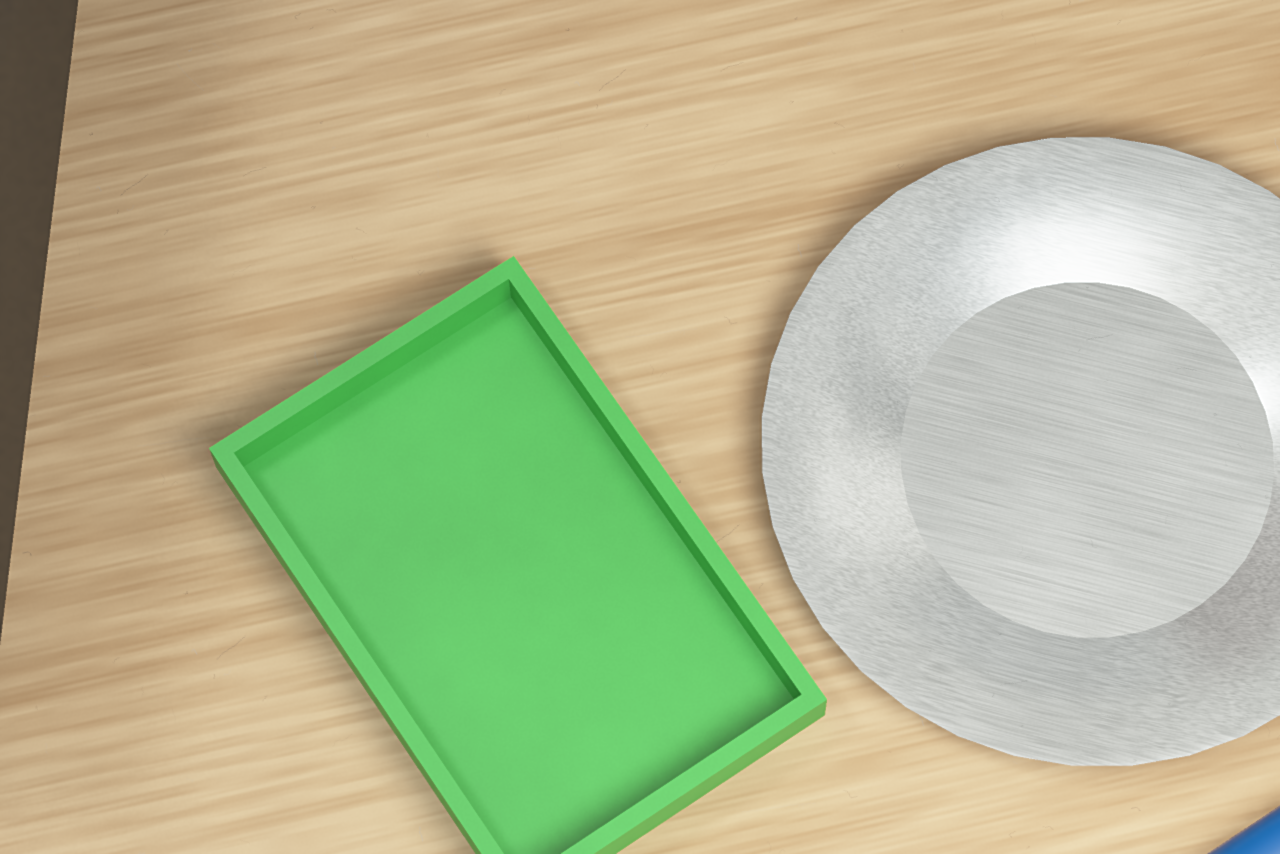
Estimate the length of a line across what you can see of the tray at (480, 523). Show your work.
True size ≈ 17.9 cm
Edges: (365, 350), (675, 813)
Size in the image = √((675 - 365)² + (813 - 350)²) = 557 px
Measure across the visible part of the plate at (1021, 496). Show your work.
True size ≈ 20.3 cm
Edges: (1021, 143), (1021, 756)
Size in the image = 756 - 143 = 613 px
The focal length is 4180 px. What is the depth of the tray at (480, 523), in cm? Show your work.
Distance = focal length · true size / size in the image = 4180 · 17.9 / 557 = 134.3 cm
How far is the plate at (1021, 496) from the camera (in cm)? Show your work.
Distance = focal length · true size / size in the image = 4180 · 20.3 / 613 = 138.4 cm
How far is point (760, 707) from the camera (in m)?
1.31
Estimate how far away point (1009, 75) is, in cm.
138.3
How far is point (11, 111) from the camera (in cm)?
128.7
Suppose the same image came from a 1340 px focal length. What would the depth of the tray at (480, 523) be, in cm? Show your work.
Distance = focal length · true size / size in the image = 1340 · 17.9 / 557 = 43.1 cm
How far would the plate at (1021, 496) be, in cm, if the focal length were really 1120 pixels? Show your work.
Distance = focal length · true size / size in the image = 1120 · 20.3 / 613 = 37.1 cm
